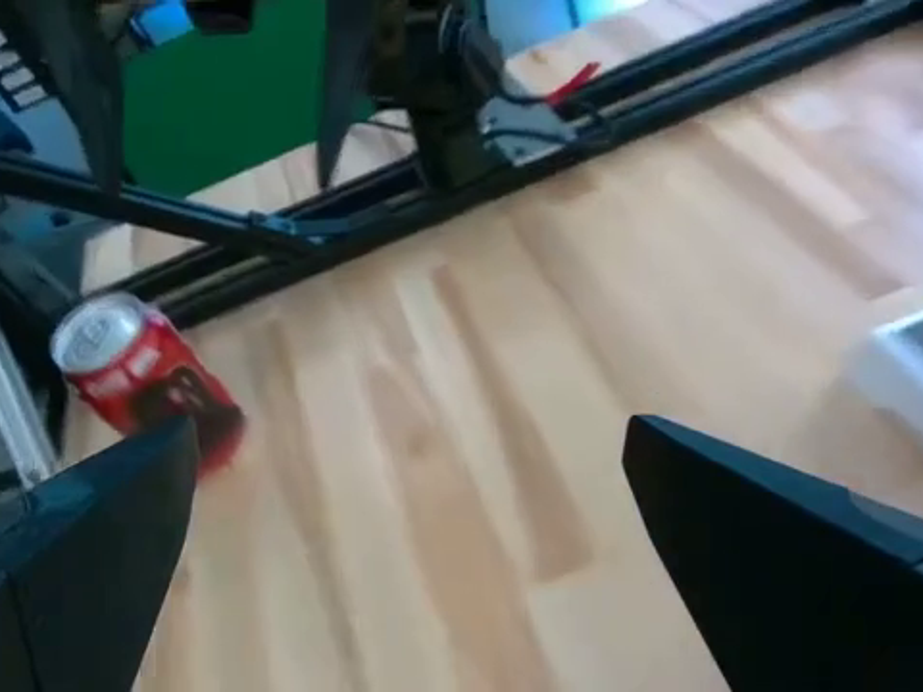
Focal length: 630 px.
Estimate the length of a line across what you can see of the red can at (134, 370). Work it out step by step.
Actual size ≈ 13.0 cm
Opposite edges: (80, 306), (216, 467)
Apparent size = sqrt((216 - 80)^2 + (467 - 306)^2) = 211 px
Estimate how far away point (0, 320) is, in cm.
45.4
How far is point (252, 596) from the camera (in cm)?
34.9
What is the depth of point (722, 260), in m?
0.391
